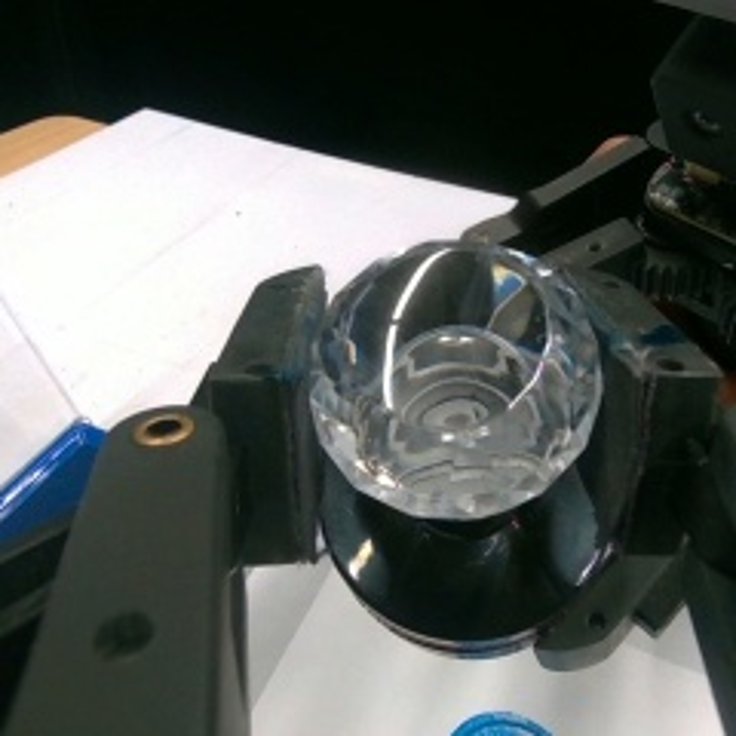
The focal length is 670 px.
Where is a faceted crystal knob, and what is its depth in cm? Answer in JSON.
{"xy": [455, 387], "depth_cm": 9.2}
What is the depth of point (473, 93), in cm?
74.4
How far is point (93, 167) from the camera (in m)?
0.482
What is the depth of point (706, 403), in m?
0.081
